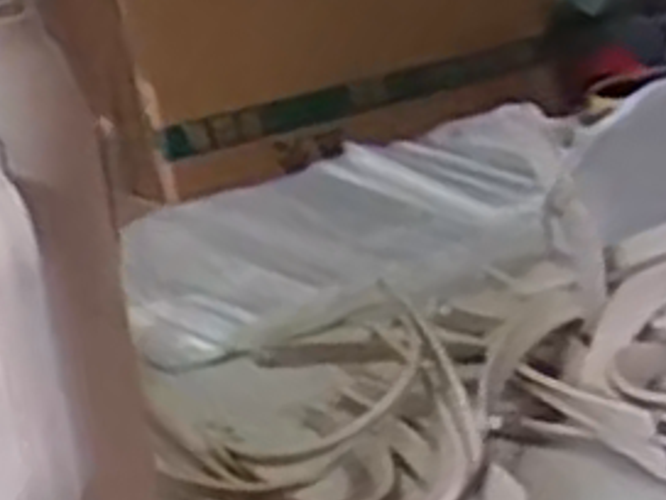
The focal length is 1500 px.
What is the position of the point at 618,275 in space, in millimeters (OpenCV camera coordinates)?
(187, 18, 1009)

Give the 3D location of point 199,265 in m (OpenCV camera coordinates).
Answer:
(-0.121, 0.015, 1.351)

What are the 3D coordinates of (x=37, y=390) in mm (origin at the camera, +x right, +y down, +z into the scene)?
(-115, 54, 572)

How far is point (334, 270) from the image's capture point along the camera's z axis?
1.277m

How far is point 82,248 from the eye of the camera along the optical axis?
62.9 cm

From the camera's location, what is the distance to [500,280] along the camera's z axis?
1.173m

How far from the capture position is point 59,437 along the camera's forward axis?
0.583m

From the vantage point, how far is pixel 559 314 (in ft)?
3.361

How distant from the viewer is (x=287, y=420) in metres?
1.018

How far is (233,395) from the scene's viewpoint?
1189 millimetres

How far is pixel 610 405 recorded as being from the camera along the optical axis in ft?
2.908

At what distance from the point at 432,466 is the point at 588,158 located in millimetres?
412

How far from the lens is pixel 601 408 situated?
901 millimetres
